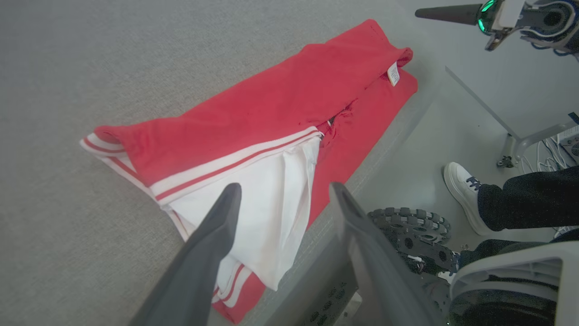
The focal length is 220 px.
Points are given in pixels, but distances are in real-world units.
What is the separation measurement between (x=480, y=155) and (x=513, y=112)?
248 millimetres

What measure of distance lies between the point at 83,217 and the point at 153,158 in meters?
0.06

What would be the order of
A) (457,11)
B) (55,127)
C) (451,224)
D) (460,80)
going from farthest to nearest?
1. (460,80)
2. (451,224)
3. (457,11)
4. (55,127)

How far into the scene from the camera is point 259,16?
0.29 metres

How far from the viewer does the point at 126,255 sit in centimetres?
15.7

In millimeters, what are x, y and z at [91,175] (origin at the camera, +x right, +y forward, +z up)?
(-149, 162, -1)

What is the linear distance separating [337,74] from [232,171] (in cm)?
19.4

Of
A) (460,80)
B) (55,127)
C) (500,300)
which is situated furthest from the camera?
(460,80)

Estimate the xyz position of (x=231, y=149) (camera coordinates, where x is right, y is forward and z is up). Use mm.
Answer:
(-52, 201, 22)

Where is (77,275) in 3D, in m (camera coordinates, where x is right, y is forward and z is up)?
(-0.143, 0.142, -0.069)

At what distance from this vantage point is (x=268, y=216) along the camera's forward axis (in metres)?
0.19

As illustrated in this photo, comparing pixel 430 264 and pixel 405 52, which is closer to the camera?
pixel 405 52

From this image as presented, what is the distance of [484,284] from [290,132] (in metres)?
0.27

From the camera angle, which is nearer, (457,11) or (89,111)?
(89,111)

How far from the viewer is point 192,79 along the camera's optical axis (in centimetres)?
21.8

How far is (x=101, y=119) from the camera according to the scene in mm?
176

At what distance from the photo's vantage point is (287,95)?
0.24m

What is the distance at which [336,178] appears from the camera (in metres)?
0.24

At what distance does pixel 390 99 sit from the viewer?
12.41 inches

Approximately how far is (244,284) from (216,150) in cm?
11.5

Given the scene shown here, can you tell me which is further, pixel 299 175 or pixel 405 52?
pixel 405 52

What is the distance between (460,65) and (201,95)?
118.4 centimetres

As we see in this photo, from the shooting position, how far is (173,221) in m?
0.17
